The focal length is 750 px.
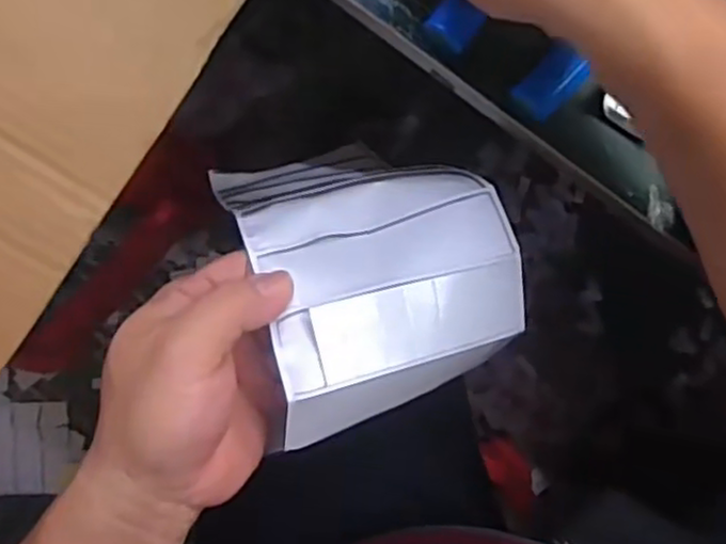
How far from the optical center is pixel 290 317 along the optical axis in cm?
33.6

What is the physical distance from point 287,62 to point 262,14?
73 mm

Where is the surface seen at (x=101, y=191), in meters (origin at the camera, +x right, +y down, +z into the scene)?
(-0.117, -0.036, 0.337)

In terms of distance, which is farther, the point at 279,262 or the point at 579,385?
the point at 579,385

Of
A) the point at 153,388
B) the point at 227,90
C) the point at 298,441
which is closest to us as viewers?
the point at 153,388

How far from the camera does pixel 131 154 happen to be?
1.111ft

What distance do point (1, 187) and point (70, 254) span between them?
40mm

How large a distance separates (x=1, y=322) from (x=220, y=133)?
0.751 meters

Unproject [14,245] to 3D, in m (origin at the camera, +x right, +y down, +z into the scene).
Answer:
(-0.152, -0.011, 0.328)

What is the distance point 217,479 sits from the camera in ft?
1.136

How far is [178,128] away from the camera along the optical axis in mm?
1021

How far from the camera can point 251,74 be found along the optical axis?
1029 millimetres

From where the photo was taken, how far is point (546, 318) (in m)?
1.087

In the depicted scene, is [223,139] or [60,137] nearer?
[60,137]

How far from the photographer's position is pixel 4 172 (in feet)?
1.053

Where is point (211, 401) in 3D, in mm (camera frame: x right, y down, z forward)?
(-65, 55, 321)

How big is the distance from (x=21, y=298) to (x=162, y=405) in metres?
0.085

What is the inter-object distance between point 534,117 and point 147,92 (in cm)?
17.8

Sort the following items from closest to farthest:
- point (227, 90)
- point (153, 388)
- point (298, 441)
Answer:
1. point (153, 388)
2. point (298, 441)
3. point (227, 90)

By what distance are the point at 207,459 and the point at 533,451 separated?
32.77 inches

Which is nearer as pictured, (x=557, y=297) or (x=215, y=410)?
(x=215, y=410)

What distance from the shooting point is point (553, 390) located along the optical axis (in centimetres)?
108.3

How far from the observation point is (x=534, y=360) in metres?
1.090
